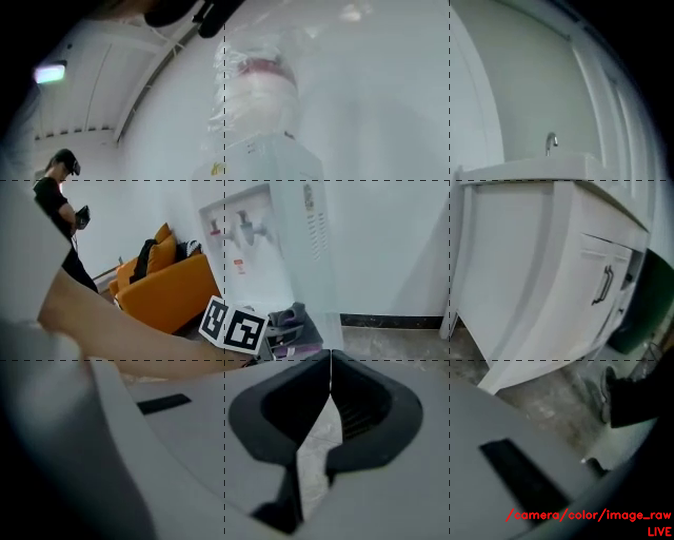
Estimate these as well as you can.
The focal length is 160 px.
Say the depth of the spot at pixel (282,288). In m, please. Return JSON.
{"estimate_m": 0.383}
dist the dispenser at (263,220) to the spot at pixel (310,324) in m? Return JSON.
{"estimate_m": 0.258}
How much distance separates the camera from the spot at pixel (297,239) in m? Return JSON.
{"estimate_m": 0.339}
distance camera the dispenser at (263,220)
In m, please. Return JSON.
{"estimate_m": 0.318}
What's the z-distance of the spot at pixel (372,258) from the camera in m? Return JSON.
{"estimate_m": 0.711}
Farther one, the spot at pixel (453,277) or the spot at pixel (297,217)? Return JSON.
{"estimate": "spot at pixel (453,277)"}
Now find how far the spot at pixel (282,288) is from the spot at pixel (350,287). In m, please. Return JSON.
{"estimate_m": 0.460}
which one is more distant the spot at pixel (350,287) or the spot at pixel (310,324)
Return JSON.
{"estimate": "spot at pixel (350,287)"}
